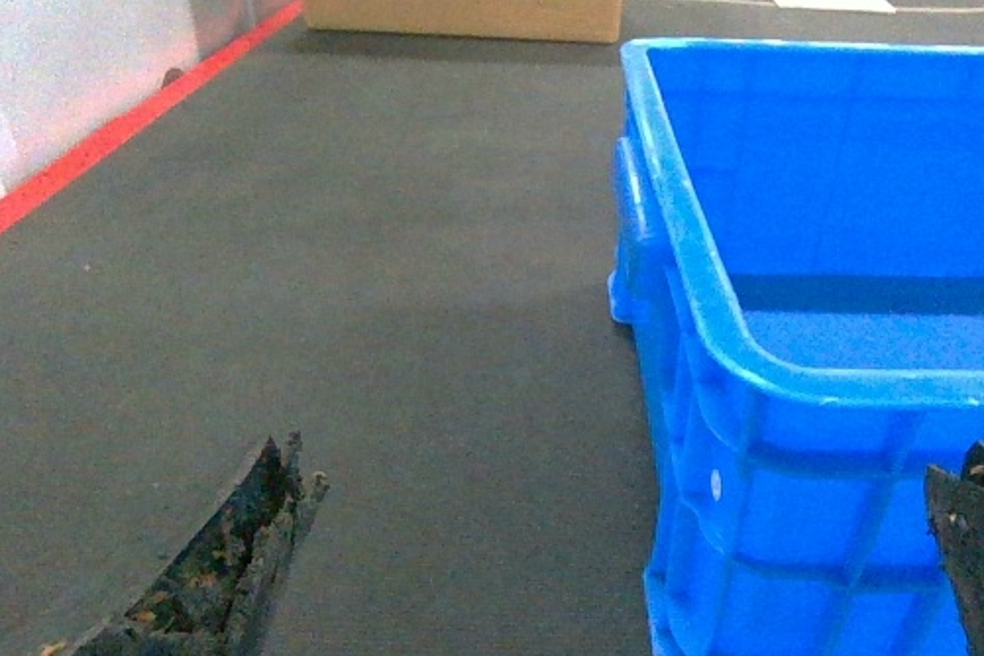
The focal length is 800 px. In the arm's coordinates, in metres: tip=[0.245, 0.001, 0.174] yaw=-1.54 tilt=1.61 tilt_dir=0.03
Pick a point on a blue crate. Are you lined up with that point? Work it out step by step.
Blue crate: at (898, 393)
Spot straight below the gripper: below the picture
Error right in the picture ≈ 0.077 m
Error up in the picture ≈ 0.086 m
Picture right, in the arm's axes = (cos(yaw), sin(yaw)) = (cos(-1.54), sin(-1.54)) = (0.031, -1.000)
Picture up, in the arm's axes = (-sin(yaw), cos(yaw)) = (1.000, 0.031)
Move = error right · picture right + error up · picture up = 0.077 · (0.031, -1.000) + 0.086 · (1.000, 0.031) = (0.088, -0.074) m
New position = tip + move = (0.245, 0.001) + (0.088, -0.074) = (0.333, -0.073) m
Length of the move = √(0.088² + (-0.074)²) = 0.115 m
Lined up (within 0.02 m)? 0.115 ≥ 0.02, so no
